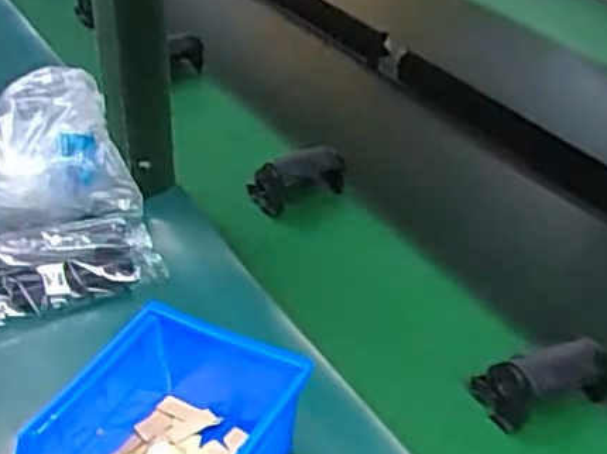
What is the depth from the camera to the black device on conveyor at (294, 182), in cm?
69.2
